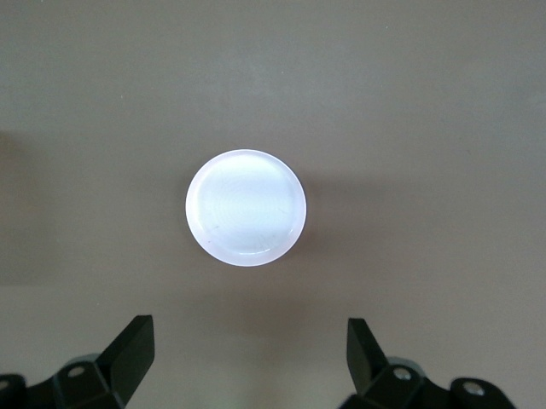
How far do the fingertips need to slide left or right to match up with the pink plate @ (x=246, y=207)?
left: 31 millimetres
How far in front of the end effector tip, along its axis, is the pink plate?
360 millimetres
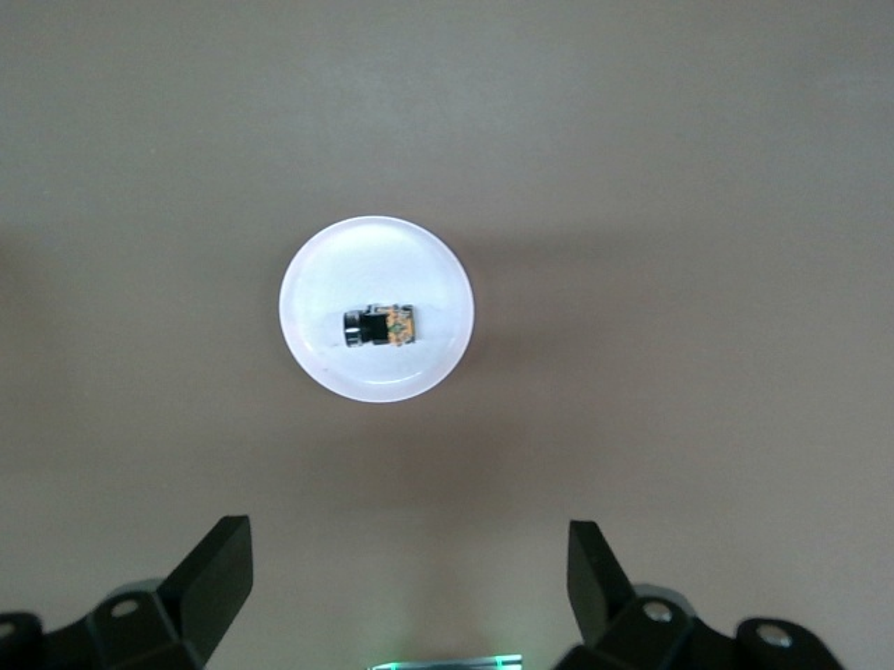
How far do the fingertips need to slide left or right to match up with the orange switch @ (x=380, y=327)?
left: 51 millimetres
How far in front of the end effector tip, along its axis, is the orange switch @ (x=380, y=327)?
352 millimetres
